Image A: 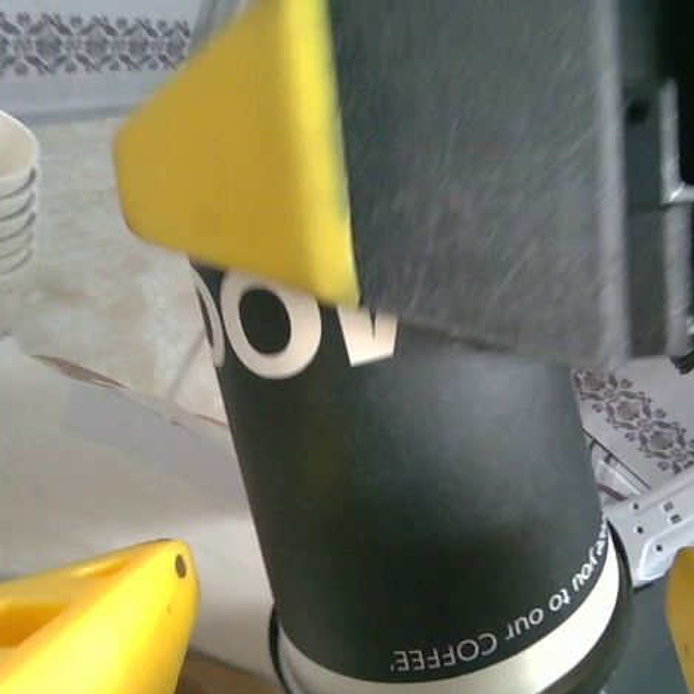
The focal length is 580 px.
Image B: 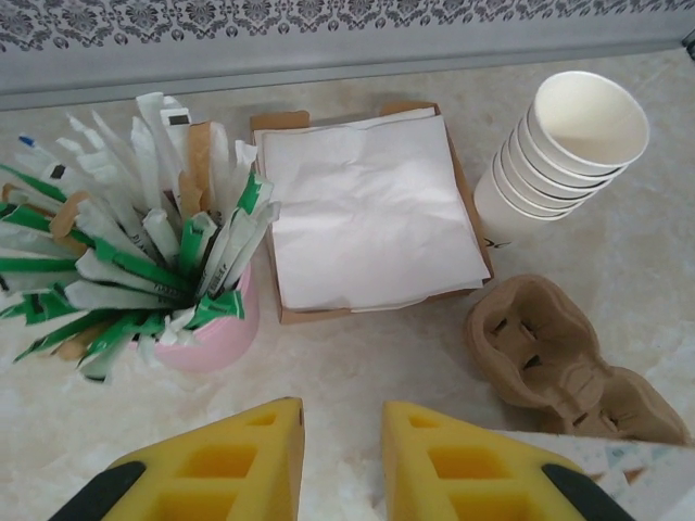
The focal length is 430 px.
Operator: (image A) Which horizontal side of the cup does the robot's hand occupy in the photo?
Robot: right
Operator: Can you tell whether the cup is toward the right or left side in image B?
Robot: right
